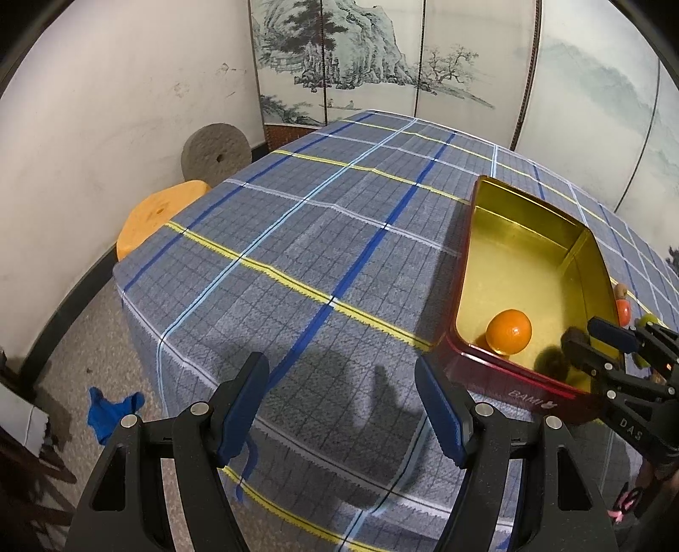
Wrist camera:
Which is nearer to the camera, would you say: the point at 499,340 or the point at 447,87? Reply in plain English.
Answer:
The point at 499,340 is the nearer one.
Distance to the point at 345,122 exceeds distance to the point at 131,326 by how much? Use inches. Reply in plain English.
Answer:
Something like 11.5 in.
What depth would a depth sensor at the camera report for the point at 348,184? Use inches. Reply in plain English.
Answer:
12.5 in or so.
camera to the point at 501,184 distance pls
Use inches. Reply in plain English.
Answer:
9.9 in or so.
